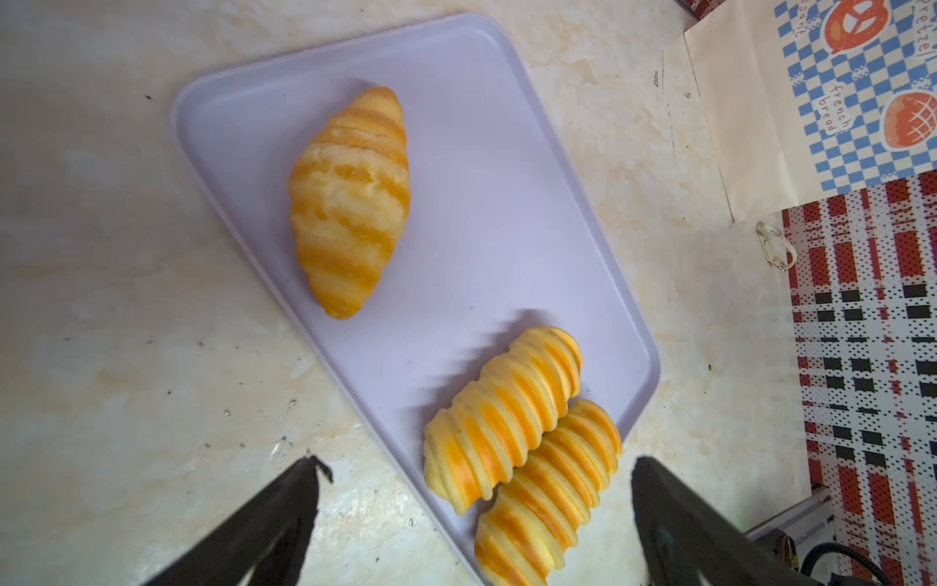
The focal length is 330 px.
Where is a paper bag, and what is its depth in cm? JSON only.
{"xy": [818, 76], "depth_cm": 38.8}
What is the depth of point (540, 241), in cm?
30.3
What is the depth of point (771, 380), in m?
0.511
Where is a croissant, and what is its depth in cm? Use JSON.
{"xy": [349, 177], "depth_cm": 17.9}
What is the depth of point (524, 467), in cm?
24.8
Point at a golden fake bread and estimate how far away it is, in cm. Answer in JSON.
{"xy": [535, 517], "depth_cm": 22.5}
